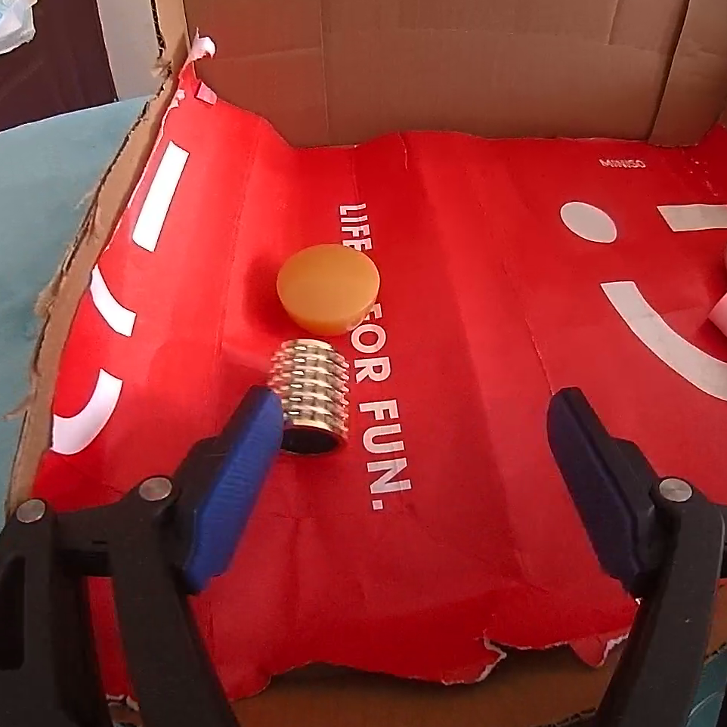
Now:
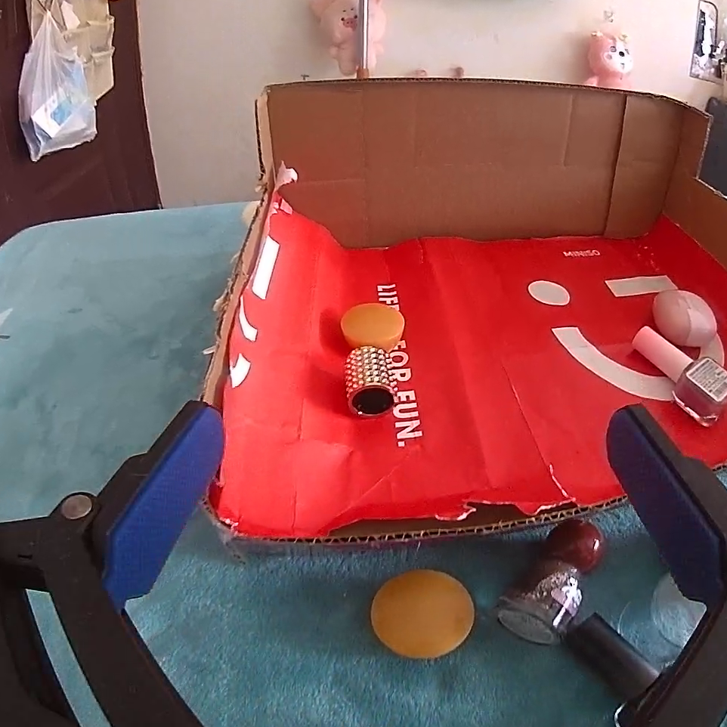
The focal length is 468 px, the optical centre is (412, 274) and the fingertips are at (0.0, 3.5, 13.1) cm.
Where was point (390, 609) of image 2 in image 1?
out of view
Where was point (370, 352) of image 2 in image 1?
[308, 357]
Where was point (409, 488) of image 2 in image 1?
[394, 592]
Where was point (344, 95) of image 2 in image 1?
out of view
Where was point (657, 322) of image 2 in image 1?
out of view
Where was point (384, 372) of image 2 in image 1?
[328, 396]
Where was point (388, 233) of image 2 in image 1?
[357, 126]
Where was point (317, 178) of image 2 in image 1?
[251, 50]
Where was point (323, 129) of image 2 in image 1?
out of view
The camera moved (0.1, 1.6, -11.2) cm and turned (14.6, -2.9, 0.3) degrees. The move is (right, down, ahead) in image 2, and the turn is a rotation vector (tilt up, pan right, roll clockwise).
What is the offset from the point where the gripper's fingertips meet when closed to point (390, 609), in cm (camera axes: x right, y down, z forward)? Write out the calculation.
In image 1: out of view, so can't triangulate
Depth: about 13.8 cm
Right of the camera: about -0.8 cm
Down from the camera: about 12.2 cm
Offset = (right, down, depth) - fingertips = (-0.8, 12.2, 13.8) - (0.0, 3.5, 13.1) = (-0.8, 8.7, 0.7) cm
Would closing now pinch that exact spot? no
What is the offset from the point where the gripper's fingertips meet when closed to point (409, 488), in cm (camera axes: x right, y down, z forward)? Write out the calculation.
In image 1: (394, 592)
Lens distortion: too large to triangulate
Depth: about 19.6 cm
Right of the camera: about -0.1 cm
Down from the camera: about 9.7 cm
Offset = (right, down, depth) - fingertips = (-0.1, 9.7, 19.6) - (0.0, 3.5, 13.1) = (-0.1, 6.2, 6.5) cm
Would closing now pinch that exact spot? no
